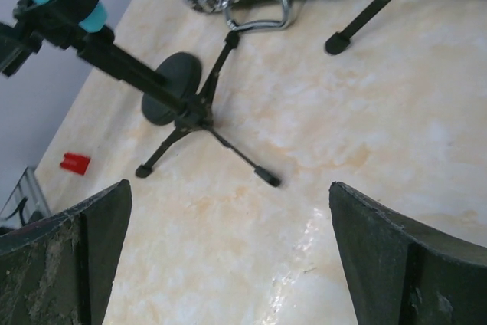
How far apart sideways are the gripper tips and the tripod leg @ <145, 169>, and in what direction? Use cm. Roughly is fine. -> 11 cm to the left
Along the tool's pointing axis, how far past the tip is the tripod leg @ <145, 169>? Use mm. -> 158 mm
